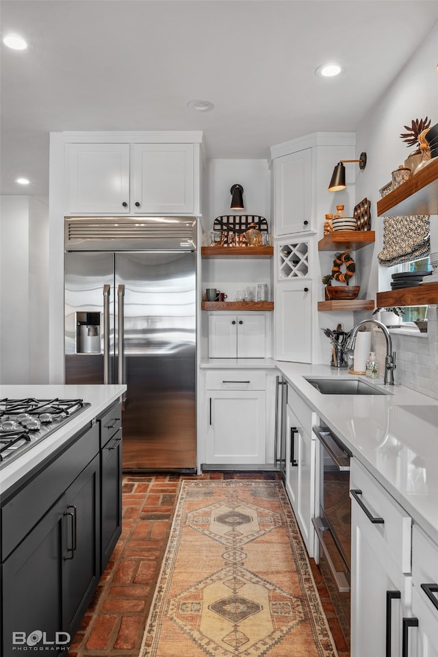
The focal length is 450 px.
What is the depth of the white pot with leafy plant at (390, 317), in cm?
288.5
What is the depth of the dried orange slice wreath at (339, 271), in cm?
351.4
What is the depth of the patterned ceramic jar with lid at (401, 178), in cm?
193.2
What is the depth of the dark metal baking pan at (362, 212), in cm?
331.6
